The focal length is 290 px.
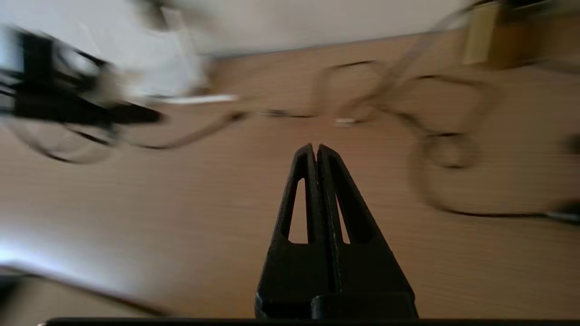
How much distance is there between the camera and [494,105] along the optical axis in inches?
17.03

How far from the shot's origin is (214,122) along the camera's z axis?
61.8 centimetres

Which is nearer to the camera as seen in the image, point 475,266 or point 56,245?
point 475,266

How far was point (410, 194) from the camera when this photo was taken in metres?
0.401

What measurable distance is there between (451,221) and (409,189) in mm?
65

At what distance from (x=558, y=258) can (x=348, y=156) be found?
0.897 feet

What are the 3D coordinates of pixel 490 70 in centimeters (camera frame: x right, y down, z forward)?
(31.7, -14.9, 46.7)

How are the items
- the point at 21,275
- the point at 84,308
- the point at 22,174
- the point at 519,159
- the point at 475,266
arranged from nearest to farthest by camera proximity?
the point at 475,266
the point at 519,159
the point at 84,308
the point at 21,275
the point at 22,174

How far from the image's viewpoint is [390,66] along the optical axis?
0.544 m

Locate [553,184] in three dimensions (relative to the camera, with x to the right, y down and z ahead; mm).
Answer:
(315, 25, 352)

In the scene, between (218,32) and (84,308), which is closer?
(84,308)

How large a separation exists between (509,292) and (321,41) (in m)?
0.544

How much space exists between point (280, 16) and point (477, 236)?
53.3 centimetres

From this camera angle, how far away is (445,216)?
371 mm

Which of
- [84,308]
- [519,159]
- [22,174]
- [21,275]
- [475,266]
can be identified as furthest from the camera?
[22,174]

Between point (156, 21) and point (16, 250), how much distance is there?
1.879ft

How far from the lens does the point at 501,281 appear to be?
12.45 inches

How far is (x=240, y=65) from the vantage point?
70.1 centimetres

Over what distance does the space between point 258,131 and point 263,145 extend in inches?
1.54

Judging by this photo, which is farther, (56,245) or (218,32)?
(218,32)

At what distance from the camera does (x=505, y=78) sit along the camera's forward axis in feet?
1.480

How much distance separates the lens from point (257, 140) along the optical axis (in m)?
0.549

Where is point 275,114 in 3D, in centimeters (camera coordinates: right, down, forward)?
(-3.1, -9.5, 57.2)
